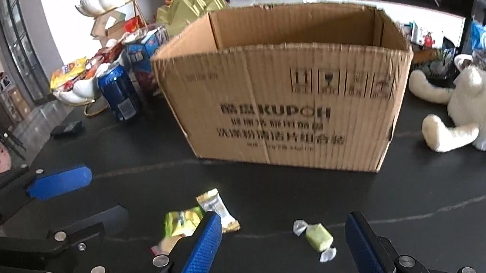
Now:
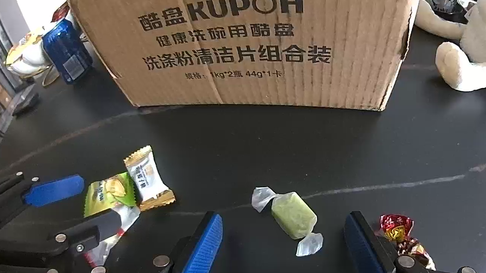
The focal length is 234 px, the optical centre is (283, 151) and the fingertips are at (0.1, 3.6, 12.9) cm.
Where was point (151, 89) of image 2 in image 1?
[217, 148]
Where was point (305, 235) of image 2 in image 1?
[325, 249]
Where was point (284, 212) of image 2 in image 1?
[313, 235]
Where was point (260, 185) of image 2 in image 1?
[298, 219]
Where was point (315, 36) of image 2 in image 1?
[336, 130]
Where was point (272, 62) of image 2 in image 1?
[308, 143]
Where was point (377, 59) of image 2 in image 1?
[373, 142]
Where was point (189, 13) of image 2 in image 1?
[258, 109]
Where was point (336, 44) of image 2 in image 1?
[348, 135]
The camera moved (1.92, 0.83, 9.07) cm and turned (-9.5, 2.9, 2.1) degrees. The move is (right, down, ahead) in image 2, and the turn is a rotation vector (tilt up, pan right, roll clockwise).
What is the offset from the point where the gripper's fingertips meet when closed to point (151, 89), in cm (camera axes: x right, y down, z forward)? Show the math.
In image 1: (217, 148)
Lens distortion: too large to triangulate
Depth by eye ≈ 17.1 cm
Right of the camera ≈ -11.2 cm
Down from the camera ≈ -5.3 cm
Offset = (right, down, depth) − fingertips = (-11.2, -5.3, 17.1) − (0.1, 3.6, 12.9) = (-11.3, -8.9, 4.2) cm
Would the fingertips close on that exact spot? no
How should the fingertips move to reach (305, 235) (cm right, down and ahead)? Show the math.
In image 1: (325, 249)
Lens distortion: too large to triangulate
Depth by eye ≈ 12.2 cm
Right of the camera ≈ 1.2 cm
Down from the camera ≈ 4.6 cm
Offset = (right, down, depth) − fingertips = (1.2, 4.6, 12.2) − (0.1, 3.6, 12.9) = (1.1, 1.0, -0.7) cm
Would the fingertips close on that exact spot? yes
